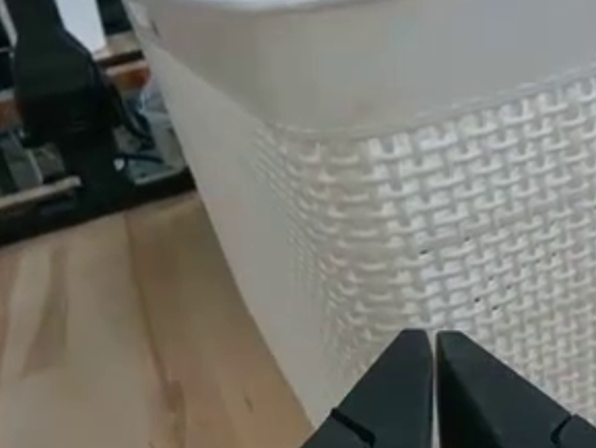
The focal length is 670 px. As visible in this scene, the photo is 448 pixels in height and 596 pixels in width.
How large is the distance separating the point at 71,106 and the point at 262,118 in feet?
1.949

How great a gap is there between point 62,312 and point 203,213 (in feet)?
0.561

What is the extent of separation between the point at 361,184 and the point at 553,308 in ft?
0.178

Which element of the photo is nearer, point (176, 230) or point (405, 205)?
point (405, 205)

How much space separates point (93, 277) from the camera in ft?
1.898

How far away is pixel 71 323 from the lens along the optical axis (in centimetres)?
51.3

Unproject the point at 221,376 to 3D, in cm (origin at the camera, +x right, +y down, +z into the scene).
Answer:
(-4.4, 9.1, 40.4)

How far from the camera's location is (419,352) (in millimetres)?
94

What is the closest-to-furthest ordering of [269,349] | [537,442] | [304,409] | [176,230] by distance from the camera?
[537,442] < [304,409] < [269,349] < [176,230]

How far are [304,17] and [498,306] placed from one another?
2.73 inches

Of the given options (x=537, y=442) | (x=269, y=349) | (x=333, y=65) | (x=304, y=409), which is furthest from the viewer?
(x=269, y=349)

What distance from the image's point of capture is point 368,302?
134 millimetres

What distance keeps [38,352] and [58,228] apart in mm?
247

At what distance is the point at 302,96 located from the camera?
0.117m

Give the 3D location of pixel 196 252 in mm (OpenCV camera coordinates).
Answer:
(-82, 25, 574)

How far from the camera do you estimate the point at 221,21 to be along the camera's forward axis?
132 millimetres

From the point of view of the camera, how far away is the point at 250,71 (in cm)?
12.9

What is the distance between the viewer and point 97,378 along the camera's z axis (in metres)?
0.435

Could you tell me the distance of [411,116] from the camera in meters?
0.114

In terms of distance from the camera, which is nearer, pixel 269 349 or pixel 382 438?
pixel 382 438

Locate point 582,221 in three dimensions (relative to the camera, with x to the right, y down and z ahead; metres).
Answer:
(0.059, -0.001, 0.133)

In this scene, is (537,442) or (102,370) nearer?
(537,442)
